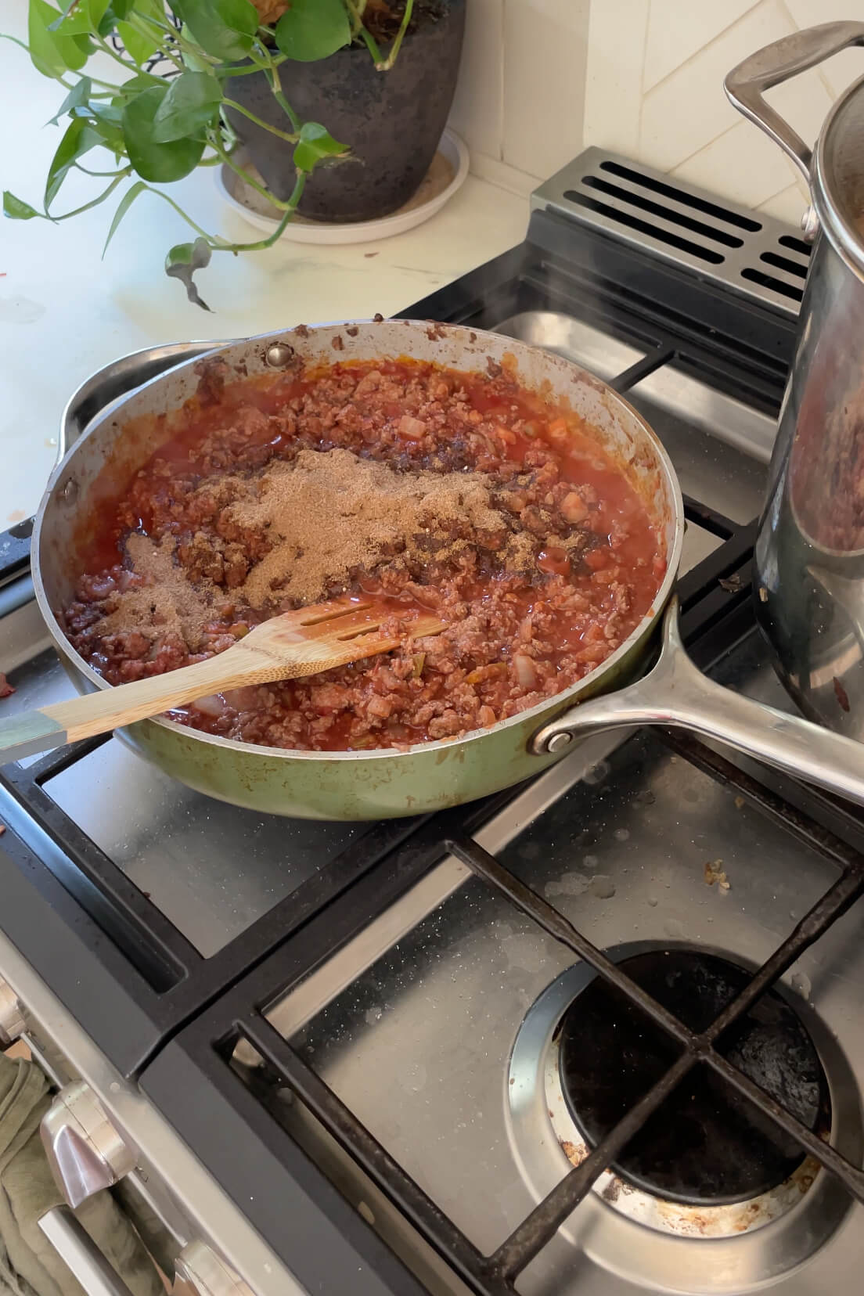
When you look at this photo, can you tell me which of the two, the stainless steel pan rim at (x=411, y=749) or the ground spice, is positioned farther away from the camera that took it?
ground spice
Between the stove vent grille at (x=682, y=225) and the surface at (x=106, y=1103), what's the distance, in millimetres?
533
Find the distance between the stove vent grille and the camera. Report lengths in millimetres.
854
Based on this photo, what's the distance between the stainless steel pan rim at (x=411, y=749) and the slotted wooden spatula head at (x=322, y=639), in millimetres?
92
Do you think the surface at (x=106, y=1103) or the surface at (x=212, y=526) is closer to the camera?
surface at (x=106, y=1103)
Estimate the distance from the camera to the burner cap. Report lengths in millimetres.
607
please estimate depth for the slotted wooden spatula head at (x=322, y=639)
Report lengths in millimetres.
671
